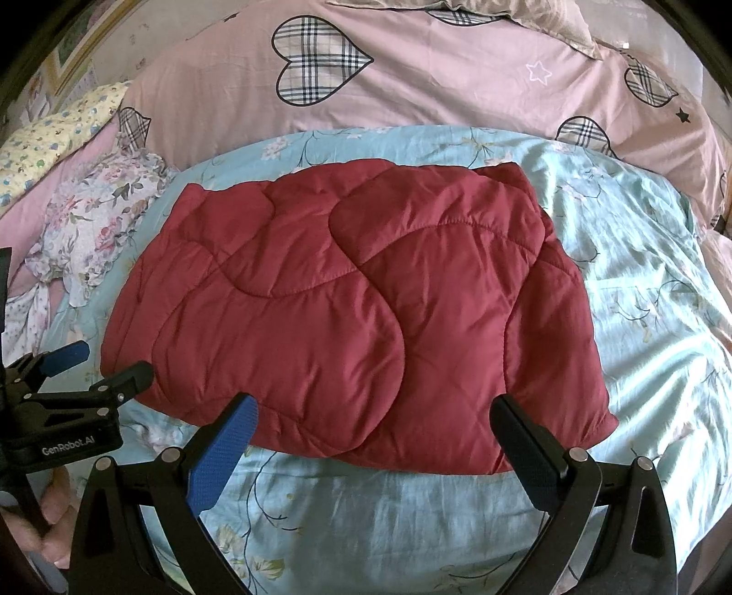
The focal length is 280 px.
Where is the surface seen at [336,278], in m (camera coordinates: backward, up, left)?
(-0.191, 0.024, 0.024)

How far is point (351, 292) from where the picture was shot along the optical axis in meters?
0.184

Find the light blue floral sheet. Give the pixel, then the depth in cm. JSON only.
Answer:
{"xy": [366, 512], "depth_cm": 17.4}

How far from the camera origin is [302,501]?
0.639 feet

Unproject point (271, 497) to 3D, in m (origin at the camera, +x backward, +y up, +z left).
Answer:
(-0.200, -0.161, 0.088)

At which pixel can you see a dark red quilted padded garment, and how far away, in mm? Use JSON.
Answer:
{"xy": [357, 311], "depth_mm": 176}

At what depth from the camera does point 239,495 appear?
19.9 cm

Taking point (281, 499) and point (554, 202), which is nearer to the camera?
point (281, 499)

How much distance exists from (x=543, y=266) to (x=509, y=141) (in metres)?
0.400

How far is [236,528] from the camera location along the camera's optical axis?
179 millimetres

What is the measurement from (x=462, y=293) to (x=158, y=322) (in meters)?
0.248

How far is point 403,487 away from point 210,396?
151 millimetres

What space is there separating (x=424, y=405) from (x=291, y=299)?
10.9 cm

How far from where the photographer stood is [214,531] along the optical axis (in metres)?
0.171

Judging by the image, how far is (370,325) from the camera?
17.1cm

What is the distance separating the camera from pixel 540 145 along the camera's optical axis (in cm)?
40.3

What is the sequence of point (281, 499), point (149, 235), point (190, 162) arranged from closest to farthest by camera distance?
1. point (281, 499)
2. point (149, 235)
3. point (190, 162)

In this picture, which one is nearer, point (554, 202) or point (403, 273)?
point (403, 273)

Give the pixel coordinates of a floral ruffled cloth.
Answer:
(100, 214)

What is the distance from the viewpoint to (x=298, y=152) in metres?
0.469
